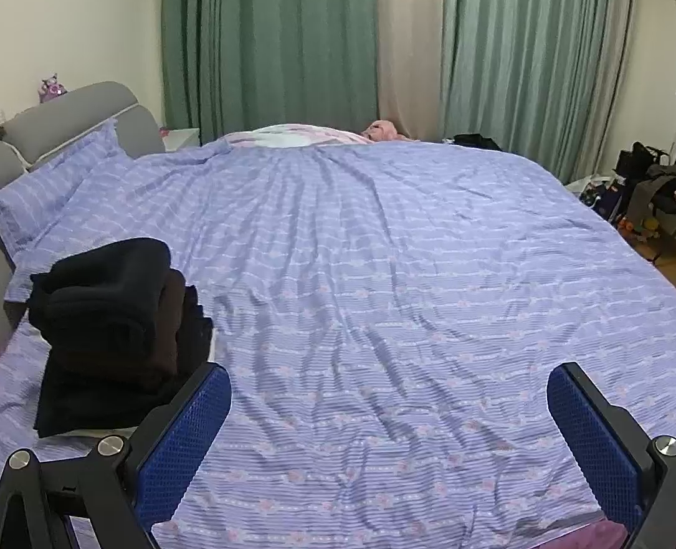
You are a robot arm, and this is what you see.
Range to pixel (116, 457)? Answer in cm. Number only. 7.2
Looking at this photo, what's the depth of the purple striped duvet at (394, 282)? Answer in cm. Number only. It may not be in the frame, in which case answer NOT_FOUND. 82.6
